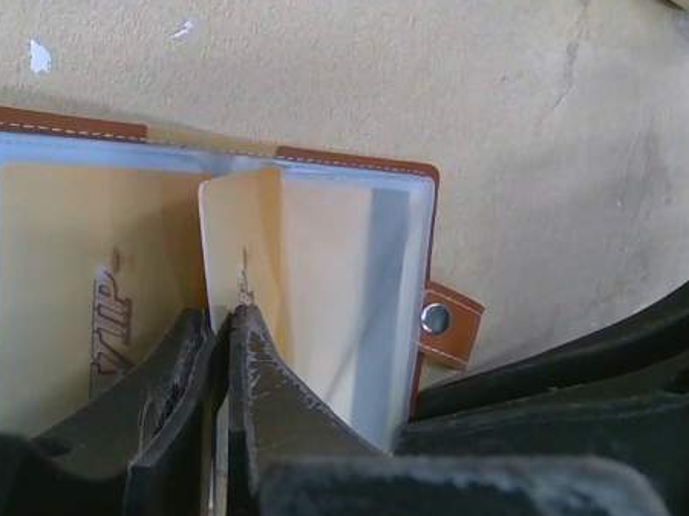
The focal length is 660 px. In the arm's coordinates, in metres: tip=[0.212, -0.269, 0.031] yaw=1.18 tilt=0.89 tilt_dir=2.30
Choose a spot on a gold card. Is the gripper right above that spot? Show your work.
Gold card: at (97, 259)
Where the gripper would land: (179, 301)
Error right in the image ~ -0.024 m
Error up in the image ~ 0.013 m
Image right, in the arm's axes = (cos(yaw), sin(yaw)) = (cos(1.18), sin(1.18)) = (0.381, 0.925)
Image up, in the arm's axes = (-sin(yaw), cos(yaw)) = (-0.925, 0.381)
Move = error right * image right + error up * image up = -0.024 * (0.381, 0.925) + 0.013 * (-0.925, 0.381) = (-0.021, -0.017) m
Goal = tip + move = (0.212, -0.269) + (-0.021, -0.017) = (0.191, -0.286) m
Length of the move = sqrt((-0.021)**2 + (-0.017)**2) = 0.027 m
Lined up (within 0.02 m)? 0.027 >= 0.02, so no
